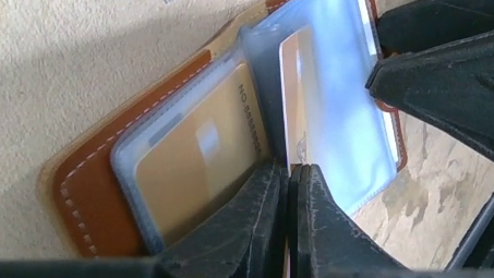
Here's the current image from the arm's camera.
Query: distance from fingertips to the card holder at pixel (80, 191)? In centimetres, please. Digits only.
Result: 6.0
